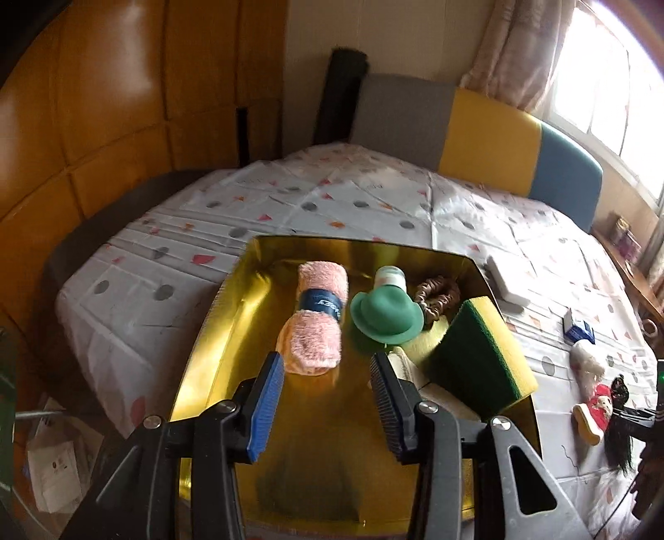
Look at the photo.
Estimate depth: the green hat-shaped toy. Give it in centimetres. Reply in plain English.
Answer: Roughly 23.2cm from the viewpoint.
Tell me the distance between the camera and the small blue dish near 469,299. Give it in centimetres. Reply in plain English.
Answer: No small blue dish in view, so I can't say.
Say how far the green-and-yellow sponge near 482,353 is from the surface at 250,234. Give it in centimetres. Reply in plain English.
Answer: Somewhere around 35.1cm.
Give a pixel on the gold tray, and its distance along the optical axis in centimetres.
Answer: 233,316, 25.3cm
